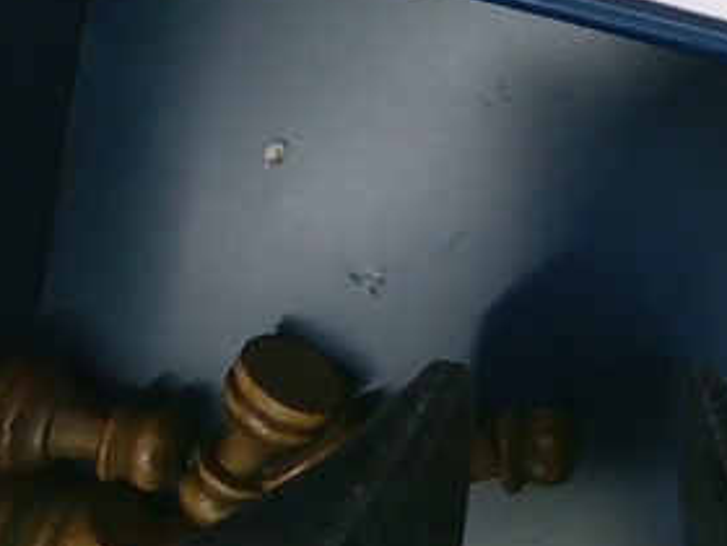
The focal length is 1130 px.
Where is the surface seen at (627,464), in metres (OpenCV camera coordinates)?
(0.038, 0.027, 0.158)

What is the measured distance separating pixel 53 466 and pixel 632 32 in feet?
0.373

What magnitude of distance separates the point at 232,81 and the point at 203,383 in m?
0.044

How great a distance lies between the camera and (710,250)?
148 millimetres

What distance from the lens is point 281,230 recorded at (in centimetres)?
16.4

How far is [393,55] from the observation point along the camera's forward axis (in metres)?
0.154

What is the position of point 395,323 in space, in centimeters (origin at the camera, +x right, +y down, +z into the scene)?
(0.5, 0.7, 16.3)

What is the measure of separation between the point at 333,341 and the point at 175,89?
0.041 metres

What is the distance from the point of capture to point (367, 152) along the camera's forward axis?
0.519 ft

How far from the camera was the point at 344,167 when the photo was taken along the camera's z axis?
159 mm

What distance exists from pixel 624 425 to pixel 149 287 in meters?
0.071

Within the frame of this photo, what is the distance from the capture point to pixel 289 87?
159mm

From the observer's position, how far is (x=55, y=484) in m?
0.173

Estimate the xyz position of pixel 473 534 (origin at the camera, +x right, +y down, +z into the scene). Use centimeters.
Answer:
(1.7, 3.8, 16.7)

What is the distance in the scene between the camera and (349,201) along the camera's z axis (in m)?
0.160

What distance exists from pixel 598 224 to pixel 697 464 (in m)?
0.047

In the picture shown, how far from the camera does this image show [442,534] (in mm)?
120
